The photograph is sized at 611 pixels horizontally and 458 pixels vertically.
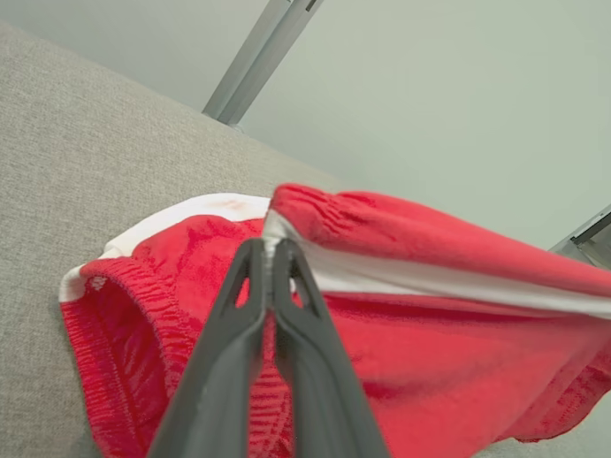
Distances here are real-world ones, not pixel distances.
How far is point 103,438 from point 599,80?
3.524ft

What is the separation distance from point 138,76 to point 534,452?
2.264ft

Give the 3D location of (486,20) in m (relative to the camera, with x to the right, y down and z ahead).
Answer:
(0.311, -0.359, 0.772)

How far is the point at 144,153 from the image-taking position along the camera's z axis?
0.302 m

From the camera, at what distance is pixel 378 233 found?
0.115 meters

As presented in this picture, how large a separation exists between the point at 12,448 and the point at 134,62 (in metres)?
0.633

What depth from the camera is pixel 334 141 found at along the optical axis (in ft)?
2.833

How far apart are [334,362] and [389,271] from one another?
0.056 m

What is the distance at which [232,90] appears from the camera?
28.83 inches

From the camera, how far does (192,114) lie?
1.392 ft

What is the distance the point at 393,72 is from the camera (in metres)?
0.794

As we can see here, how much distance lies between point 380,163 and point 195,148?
2.066 feet

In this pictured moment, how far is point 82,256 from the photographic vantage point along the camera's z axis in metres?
0.206

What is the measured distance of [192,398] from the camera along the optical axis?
6.2 cm

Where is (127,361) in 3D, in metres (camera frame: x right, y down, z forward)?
(-0.074, 0.055, 0.173)

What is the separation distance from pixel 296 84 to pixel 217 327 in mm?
739

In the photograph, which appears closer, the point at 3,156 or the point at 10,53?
the point at 3,156

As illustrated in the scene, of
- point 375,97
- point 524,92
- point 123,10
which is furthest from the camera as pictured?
point 524,92

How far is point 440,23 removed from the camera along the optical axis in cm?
75.5

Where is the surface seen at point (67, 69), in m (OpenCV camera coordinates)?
(-0.191, -0.131, 0.327)

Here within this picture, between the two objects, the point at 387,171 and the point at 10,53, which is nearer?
the point at 10,53

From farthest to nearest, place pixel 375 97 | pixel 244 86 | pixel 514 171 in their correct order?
pixel 514 171 → pixel 375 97 → pixel 244 86

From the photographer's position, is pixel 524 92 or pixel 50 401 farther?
pixel 524 92
